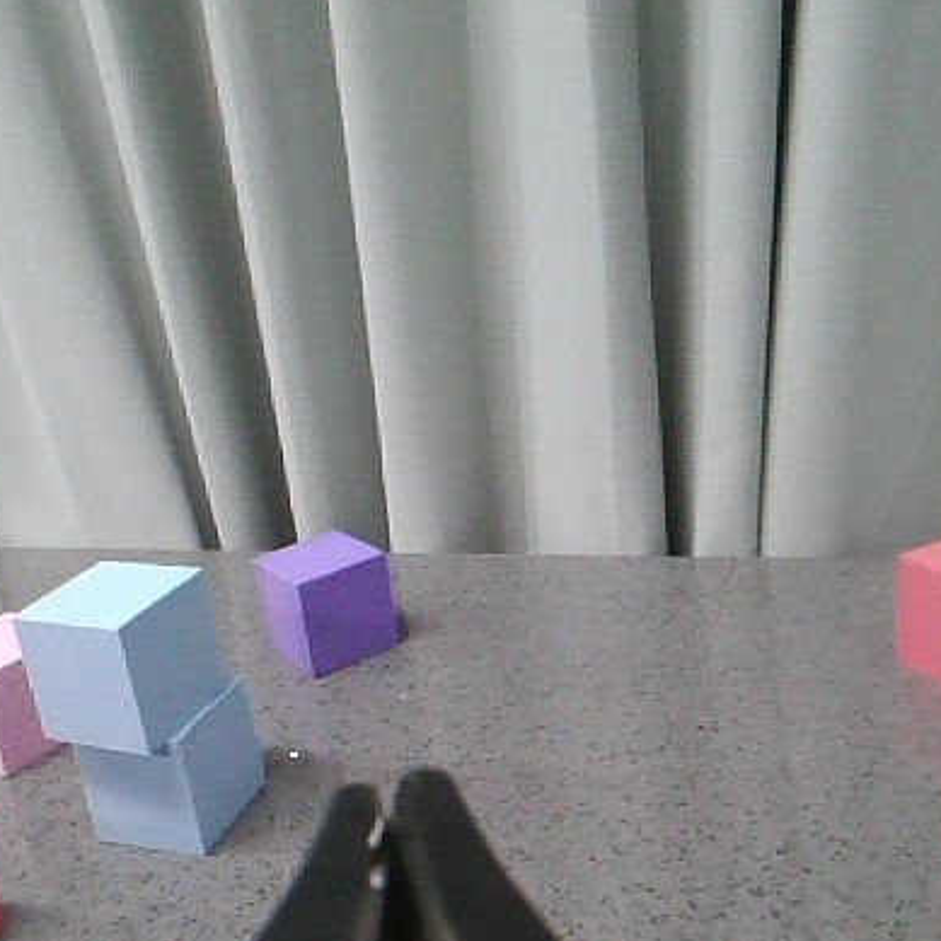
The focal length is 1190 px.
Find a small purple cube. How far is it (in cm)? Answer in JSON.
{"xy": [327, 589], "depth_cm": 67.4}
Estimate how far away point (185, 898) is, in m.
0.512
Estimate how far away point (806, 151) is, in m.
0.644
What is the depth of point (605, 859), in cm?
49.6
